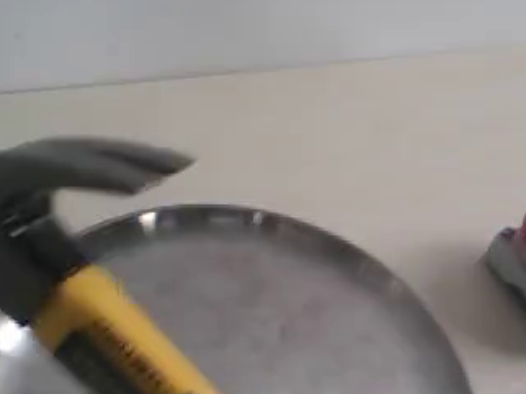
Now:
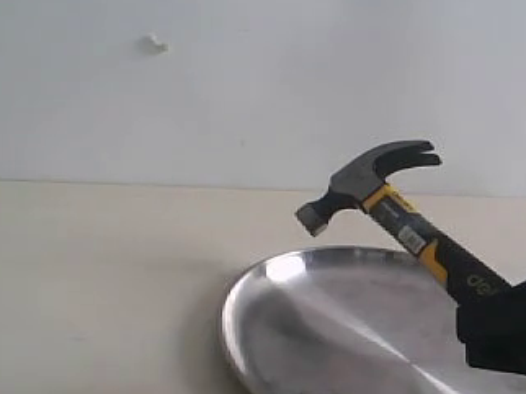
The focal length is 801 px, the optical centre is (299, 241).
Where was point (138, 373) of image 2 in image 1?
out of view
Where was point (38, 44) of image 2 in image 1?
out of view
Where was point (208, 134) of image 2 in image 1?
out of view
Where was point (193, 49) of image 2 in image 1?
out of view
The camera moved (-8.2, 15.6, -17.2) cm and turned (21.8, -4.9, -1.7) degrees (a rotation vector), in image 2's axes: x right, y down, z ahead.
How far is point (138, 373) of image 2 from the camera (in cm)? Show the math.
Same point in image 1: out of view, so can't triangulate
Depth ≈ 46.7 cm
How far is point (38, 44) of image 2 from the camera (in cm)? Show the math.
Same point in image 1: out of view, so can't triangulate
Depth ≈ 61.5 cm
